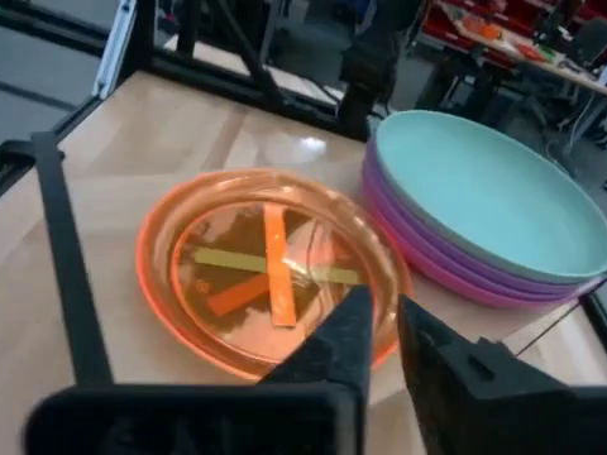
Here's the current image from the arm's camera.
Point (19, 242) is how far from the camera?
38.8 centimeters
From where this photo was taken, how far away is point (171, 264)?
22.5 centimeters
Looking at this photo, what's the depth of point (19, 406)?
29.3 centimeters
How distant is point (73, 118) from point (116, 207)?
36.4 centimeters
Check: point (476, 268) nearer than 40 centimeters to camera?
Yes
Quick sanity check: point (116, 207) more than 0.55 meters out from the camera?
No
